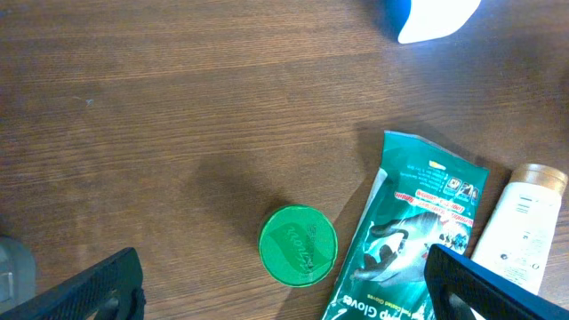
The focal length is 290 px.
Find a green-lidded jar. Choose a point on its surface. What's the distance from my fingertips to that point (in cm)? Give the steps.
Where the fingertips would meet: pixel (282, 262), depth ≈ 9.5 cm
Green-lidded jar: pixel (297, 235), depth ≈ 24.3 cm
Forward = object depth - fingertip depth = 24.3 - 9.5 = 14.8 cm
Right of the fingertips ≈ 1.1 cm
Down from the fingertips ≈ 2.9 cm
Straight-line distance = √(forward² + right² + down²) = √(14.8² + 1.1² + 2.9²) = 15.1 cm
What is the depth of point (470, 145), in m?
0.362
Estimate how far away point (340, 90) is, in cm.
35.6
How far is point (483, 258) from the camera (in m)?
0.321
